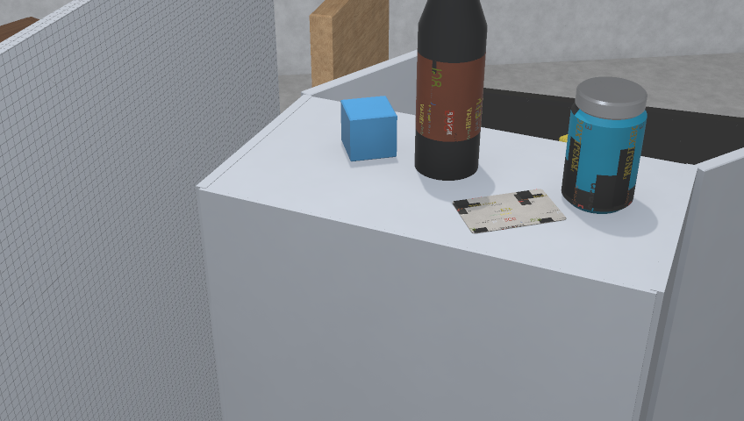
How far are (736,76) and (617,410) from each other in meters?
3.96

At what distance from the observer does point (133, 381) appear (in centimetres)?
141.1

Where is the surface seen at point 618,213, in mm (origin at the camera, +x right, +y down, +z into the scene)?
(213, 3, 805)

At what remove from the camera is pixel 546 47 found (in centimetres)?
446.7

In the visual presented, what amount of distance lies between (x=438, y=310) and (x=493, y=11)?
3.72 m

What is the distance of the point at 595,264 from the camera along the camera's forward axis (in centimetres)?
73.9

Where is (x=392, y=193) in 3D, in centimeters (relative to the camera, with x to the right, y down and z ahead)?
(1.8, -1.5, 83.4)

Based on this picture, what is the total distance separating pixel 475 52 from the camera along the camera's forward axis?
2.608 feet

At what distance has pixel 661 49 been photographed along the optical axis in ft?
14.91

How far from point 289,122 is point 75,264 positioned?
419 millimetres

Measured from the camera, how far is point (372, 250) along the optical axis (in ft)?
2.61

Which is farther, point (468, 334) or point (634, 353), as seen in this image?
point (468, 334)

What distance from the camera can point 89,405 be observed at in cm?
129.5

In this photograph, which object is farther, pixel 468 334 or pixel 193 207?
pixel 193 207

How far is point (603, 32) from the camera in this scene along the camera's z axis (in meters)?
4.46

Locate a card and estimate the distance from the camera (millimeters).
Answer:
(508, 210), 807 millimeters

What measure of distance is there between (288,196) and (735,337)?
21.73 inches

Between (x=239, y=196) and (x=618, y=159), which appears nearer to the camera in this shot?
(x=618, y=159)
